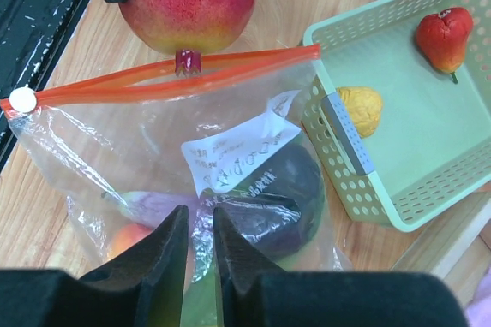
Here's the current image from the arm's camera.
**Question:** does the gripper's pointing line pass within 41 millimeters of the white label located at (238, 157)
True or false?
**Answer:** False.

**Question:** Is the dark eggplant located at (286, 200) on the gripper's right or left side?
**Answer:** My answer: right.

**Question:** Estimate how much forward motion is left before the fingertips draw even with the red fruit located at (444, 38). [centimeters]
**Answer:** I'd say 29.8 centimeters.

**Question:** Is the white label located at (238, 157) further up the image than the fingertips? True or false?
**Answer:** True.

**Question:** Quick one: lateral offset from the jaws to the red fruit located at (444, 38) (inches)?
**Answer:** Roughly 11.1 inches right for the red fruit located at (444, 38).

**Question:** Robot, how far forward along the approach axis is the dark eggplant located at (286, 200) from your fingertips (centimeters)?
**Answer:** 7.5 centimeters ahead.

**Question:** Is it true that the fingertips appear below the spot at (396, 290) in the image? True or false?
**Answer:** False.

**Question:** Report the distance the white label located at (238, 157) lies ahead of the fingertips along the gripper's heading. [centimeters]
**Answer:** Approximately 9.8 centimeters.

